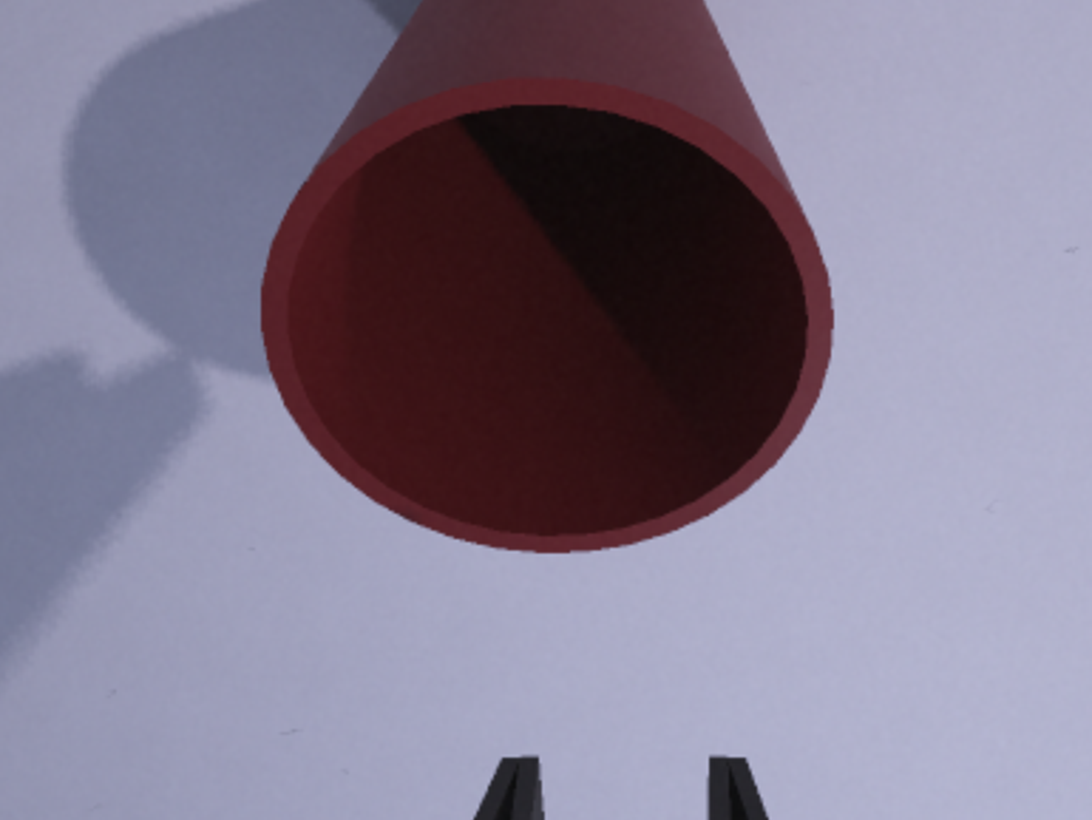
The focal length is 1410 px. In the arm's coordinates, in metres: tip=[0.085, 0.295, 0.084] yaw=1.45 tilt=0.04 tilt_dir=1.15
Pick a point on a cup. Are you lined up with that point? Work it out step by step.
Cup: pixel (551, 253)
Spot straight below the gripper: (617, 82)
Gap right in the picture ≈ -0.011 m
Gap up in the picture ≈ -0.015 m
Picture right, in the arm's axes = (cos(yaw), sin(yaw)) = (cos(1.45), sin(1.45)) = (0.121, 0.993)
Picture up, in the arm's axes = (-sin(yaw), cos(yaw)) = (-0.993, 0.121)
Move = gap right · picture right + gap up · picture up = -0.011 · (0.121, 0.993) + (-0.015) · (-0.993, 0.121) = (0.014, -0.013) m
New position = tip + move = (0.085, 0.295) + (0.014, -0.013) = (0.099, 0.282) m
Length of the move = √(0.014² + (-0.013)²) = 0.019 m
Lined up (within 0.02 m)? 0.019 < 0.02, so yes
